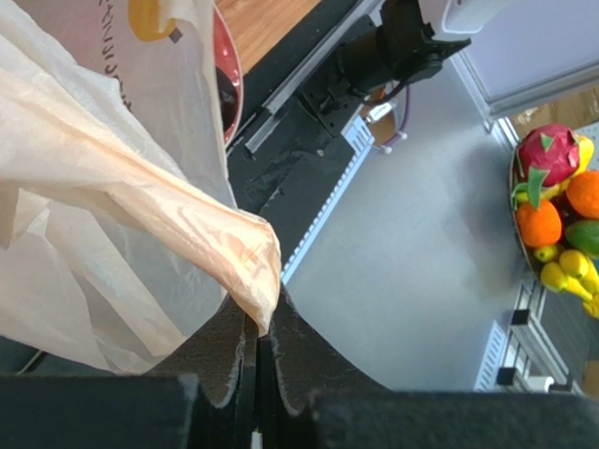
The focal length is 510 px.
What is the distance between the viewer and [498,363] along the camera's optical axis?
0.753 meters

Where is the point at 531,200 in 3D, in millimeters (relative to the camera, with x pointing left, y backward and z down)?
(-349, -795, -36)

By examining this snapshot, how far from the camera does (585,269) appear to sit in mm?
792

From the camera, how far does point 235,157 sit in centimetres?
47.3

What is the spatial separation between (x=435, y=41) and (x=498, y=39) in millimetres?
383

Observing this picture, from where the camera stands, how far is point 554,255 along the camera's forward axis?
830mm

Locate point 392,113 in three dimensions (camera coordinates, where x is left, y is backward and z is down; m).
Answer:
(-0.118, -0.669, -0.144)

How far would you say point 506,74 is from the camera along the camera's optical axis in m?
0.853

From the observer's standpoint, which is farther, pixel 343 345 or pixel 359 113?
pixel 359 113

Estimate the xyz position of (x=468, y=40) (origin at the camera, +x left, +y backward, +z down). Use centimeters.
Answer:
(-16.4, -50.7, -18.0)

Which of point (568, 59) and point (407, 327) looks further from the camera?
point (568, 59)

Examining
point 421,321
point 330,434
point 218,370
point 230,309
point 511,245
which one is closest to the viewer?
point 330,434

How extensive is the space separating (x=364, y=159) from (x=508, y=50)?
0.385 m

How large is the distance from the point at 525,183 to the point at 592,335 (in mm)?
3297

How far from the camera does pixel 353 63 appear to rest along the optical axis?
0.580m

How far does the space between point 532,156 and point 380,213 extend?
358 millimetres

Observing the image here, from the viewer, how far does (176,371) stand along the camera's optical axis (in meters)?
0.079

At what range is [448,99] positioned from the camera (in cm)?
79.1

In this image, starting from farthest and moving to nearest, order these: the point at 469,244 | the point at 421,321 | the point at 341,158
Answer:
the point at 469,244 > the point at 421,321 > the point at 341,158

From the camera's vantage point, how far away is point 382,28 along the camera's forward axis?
54.7 cm

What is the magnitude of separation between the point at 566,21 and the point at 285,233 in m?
0.570

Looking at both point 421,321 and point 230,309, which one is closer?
point 230,309

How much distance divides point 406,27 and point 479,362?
459 mm
